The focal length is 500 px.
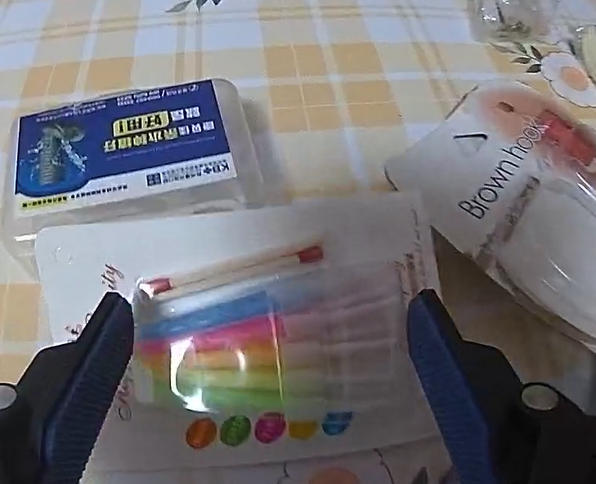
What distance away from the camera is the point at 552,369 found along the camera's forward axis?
0.470ft

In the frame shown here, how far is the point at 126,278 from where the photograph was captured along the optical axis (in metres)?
0.13

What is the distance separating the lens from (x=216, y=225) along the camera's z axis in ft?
0.43

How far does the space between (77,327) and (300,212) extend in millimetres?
69

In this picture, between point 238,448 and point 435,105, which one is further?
point 435,105

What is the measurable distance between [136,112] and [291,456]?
111mm

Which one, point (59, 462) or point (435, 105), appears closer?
point (59, 462)

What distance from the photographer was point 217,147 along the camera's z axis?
14.2 centimetres

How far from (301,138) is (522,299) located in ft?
0.32

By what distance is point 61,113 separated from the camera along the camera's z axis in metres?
0.14

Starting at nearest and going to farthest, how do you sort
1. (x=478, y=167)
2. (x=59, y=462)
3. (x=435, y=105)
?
(x=59, y=462), (x=478, y=167), (x=435, y=105)

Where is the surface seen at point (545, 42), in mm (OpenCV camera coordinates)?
(130, -98, 223)

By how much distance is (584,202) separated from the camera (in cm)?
15.7

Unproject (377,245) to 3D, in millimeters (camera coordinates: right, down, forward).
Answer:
(22, 1, 137)

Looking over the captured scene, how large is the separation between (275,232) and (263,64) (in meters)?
0.09

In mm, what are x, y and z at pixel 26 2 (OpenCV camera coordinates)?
(-143, -122, 214)

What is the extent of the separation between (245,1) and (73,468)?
0.690ft

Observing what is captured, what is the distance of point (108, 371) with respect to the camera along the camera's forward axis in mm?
100

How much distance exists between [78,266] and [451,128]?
0.462 feet

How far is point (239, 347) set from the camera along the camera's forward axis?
12.8 centimetres

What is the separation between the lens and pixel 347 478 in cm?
12.6

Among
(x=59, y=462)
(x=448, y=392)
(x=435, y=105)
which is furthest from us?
(x=435, y=105)

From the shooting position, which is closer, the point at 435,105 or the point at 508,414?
the point at 508,414
